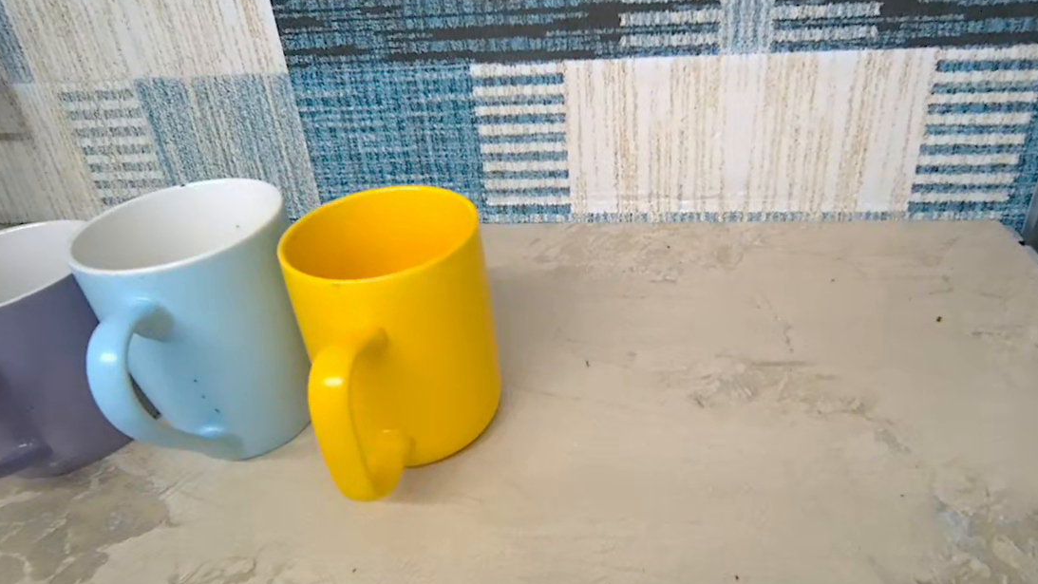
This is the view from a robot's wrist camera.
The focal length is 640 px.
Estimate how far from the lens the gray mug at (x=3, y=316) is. It's 25.8cm away.
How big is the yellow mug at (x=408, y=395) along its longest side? It's about 11.9cm long.
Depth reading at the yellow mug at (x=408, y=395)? Close to 25.9cm.
